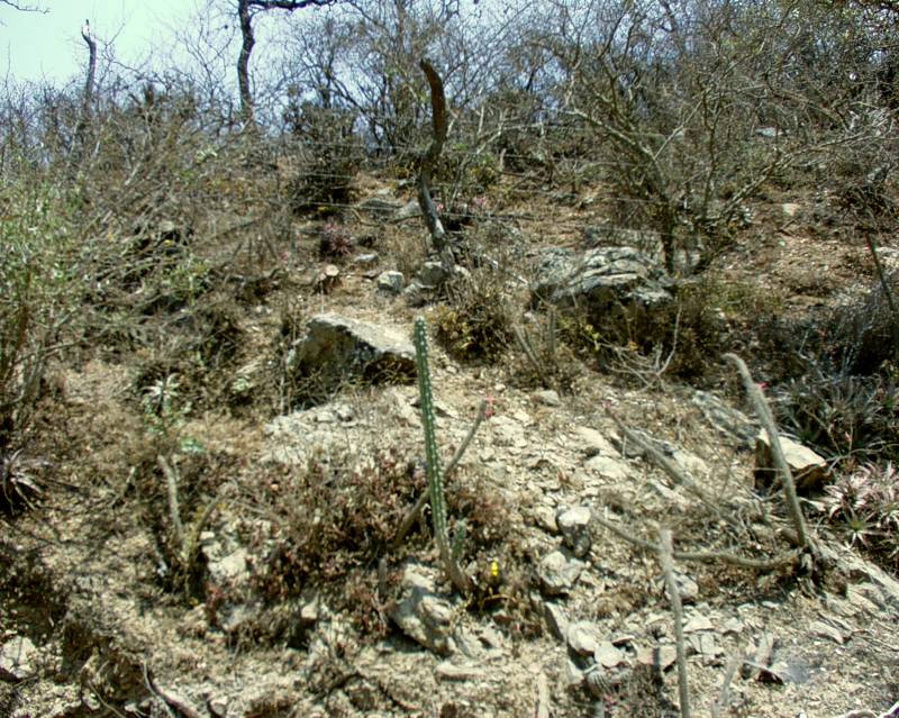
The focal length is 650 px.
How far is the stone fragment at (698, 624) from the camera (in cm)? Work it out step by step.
Opposite edges: (683, 630), (713, 625)
Real size ≈ 12.0 cm
Apparent size = √((713 - 683)² + (630 - 625)²) = 30 px
Depth = focal length · real size / apparent size = 650 · 12.0 / 30 = 260.0 cm
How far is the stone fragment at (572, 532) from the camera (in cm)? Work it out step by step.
Opposite edges: (577, 505), (577, 558)
Real size ≈ 22.9 cm
Apparent size = 558 - 505 = 53 px
Depth = focal length · real size / apparent size = 650 · 22.9 / 53 = 280.8 cm
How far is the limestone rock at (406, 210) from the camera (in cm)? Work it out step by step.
Opposite edges: (393, 217), (421, 209)
Real size ≈ 27.2 cm
Apparent size = √((421 - 393)² + (217 - 209)²) = 29 px
Depth = focal length · real size / apparent size = 650 · 27.2 / 29 = 609.7 cm
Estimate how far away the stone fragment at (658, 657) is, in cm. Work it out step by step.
Opposite edges: (636, 660), (676, 655)
Real size ≈ 14.9 cm
Apparent size = √((676 - 636)² + (660 - 655)²) = 40 px
Depth = focal length · real size / apparent size = 650 · 14.9 / 40 = 242.1 cm
